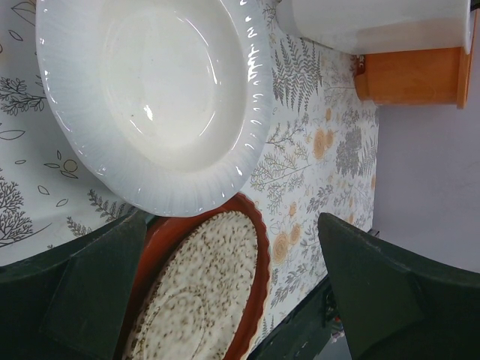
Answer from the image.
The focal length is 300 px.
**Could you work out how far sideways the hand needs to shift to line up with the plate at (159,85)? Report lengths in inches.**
left: 2.0

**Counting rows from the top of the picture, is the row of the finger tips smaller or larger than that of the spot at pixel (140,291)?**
smaller

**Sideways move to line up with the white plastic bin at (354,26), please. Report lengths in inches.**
right: 4.6

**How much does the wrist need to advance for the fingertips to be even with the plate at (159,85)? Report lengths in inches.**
3.8

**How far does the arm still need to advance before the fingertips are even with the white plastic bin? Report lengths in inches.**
8.5

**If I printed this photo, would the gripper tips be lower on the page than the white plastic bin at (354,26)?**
yes

